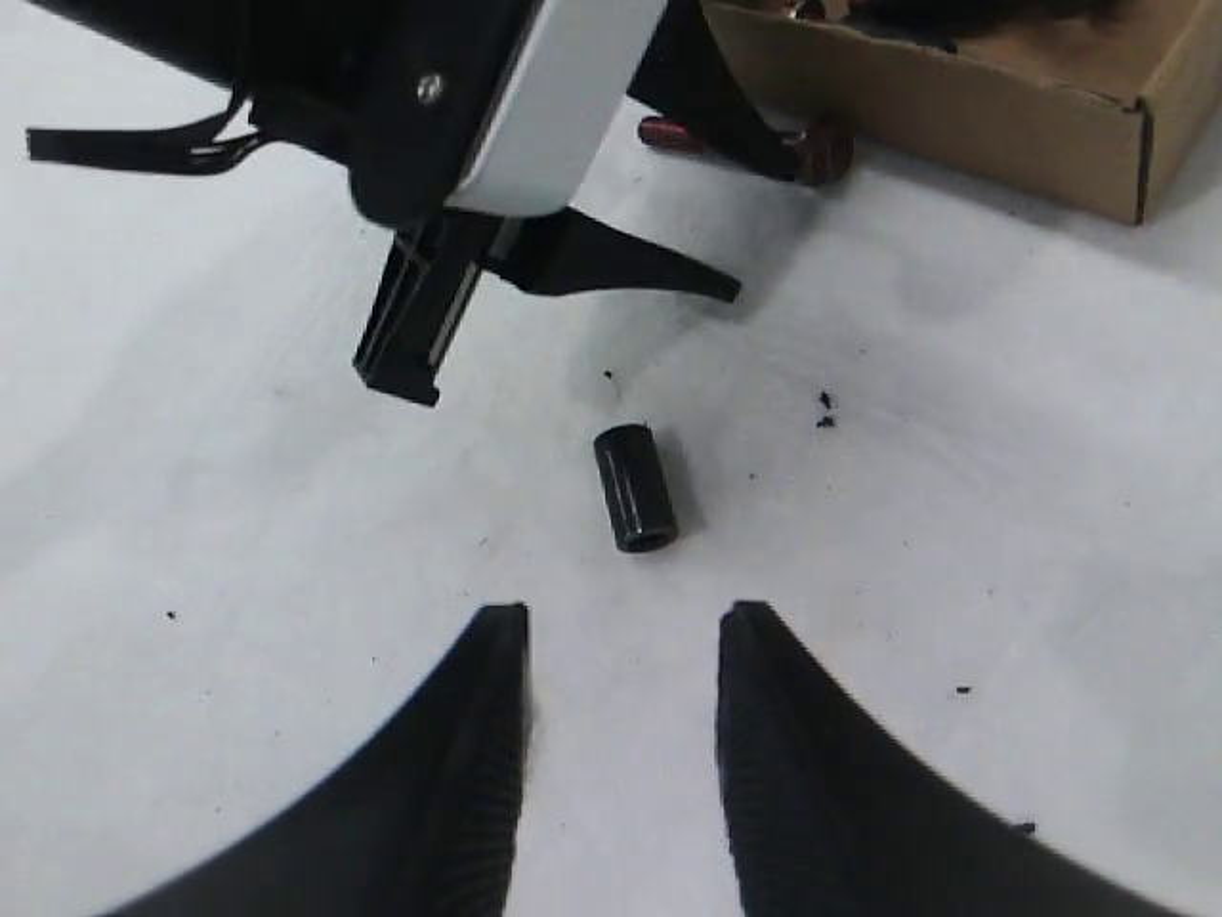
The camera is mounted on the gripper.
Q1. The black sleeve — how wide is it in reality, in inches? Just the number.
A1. 0.7

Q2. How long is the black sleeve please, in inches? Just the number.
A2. 1.5

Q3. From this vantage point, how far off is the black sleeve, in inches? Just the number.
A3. 10.4

